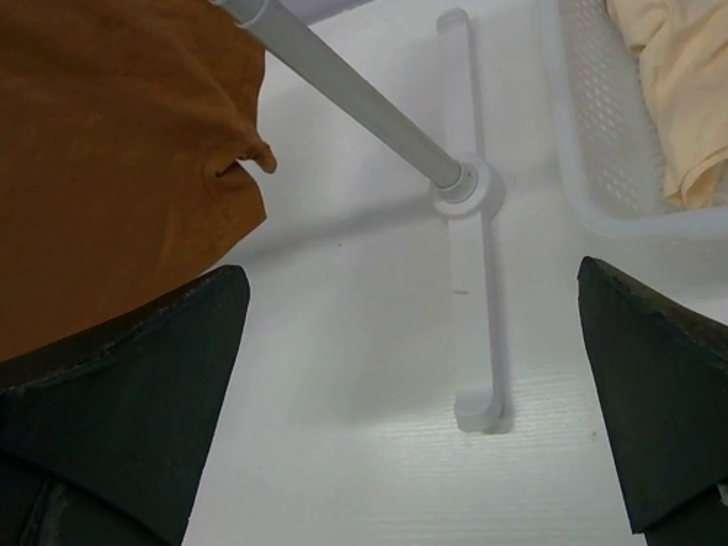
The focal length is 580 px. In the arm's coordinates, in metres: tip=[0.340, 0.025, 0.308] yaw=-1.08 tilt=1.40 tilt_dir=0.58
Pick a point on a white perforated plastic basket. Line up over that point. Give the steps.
White perforated plastic basket: pixel (559, 22)
Where the gripper would land: (624, 418)
Offset right in the image ≈ 0.019 m (as if seen from straight overhead; perspective puts the point's pixel left of the landing spot)
Offset up in the image ≈ 0.236 m
Image right, in the arm's axes = (cos(yaw), sin(yaw)) = (cos(-1.08), sin(-1.08)) = (0.471, -0.882)
Image up, in the arm's axes = (-sin(yaw), cos(yaw)) = (0.882, 0.471)
Move = offset right × image right + offset up × image up = 0.019 × (0.471, -0.882) + 0.236 × (0.882, 0.471) = (0.217, 0.094) m
New position = tip + move = (0.340, 0.025) + (0.217, 0.094) = (0.557, 0.119) m
Distance to move = √(0.217² + 0.094²) = 0.236 m
Lined up before moving (within 0.02 m)? 0.236 ≥ 0.02, so no
